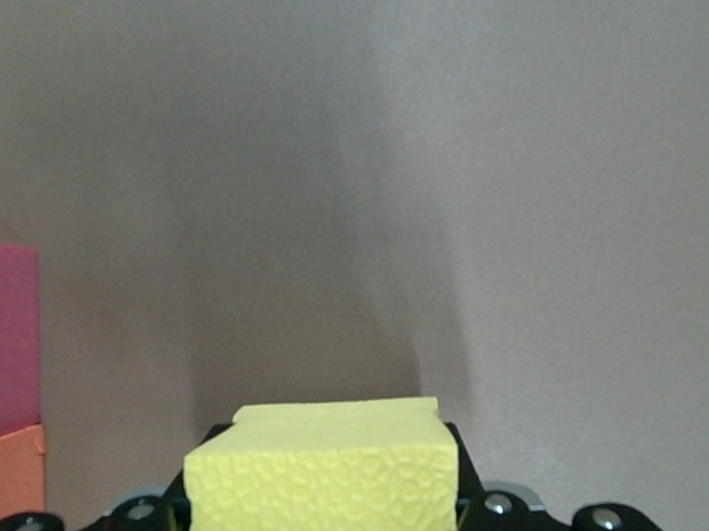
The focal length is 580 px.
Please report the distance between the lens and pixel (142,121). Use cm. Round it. The depth is 21 cm.
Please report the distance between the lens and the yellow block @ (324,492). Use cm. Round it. It's about 12 cm away.
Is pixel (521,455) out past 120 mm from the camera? Yes
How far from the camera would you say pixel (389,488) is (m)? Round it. Roughly 0.12 m.
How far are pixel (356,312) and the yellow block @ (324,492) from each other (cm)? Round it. 8 cm or so.
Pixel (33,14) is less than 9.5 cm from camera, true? No
